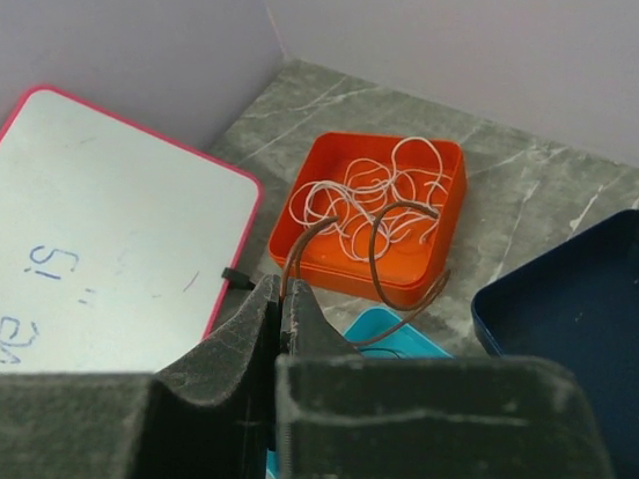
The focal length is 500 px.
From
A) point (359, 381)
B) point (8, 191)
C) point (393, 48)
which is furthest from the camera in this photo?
point (393, 48)

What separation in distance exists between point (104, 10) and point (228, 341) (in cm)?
62.7

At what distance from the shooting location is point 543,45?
50.0 centimetres

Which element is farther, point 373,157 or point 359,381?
point 373,157

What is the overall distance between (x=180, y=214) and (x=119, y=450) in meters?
0.580

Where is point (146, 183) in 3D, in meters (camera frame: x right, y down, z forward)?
(-0.204, -0.066, 0.584)

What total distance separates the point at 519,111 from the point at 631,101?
0.415 feet

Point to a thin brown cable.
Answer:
(372, 248)

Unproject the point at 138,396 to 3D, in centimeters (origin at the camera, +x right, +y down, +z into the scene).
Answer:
(-1.2, 1.1, 3.4)

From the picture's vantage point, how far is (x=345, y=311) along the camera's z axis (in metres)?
0.561

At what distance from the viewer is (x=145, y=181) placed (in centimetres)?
58.4

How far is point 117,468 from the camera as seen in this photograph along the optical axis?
31 mm

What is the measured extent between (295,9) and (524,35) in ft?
1.148

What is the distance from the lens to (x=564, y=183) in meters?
0.557

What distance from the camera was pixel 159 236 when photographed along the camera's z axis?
1.886 ft

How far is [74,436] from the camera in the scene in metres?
0.031

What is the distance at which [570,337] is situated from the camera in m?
0.475

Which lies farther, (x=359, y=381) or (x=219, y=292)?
(x=219, y=292)
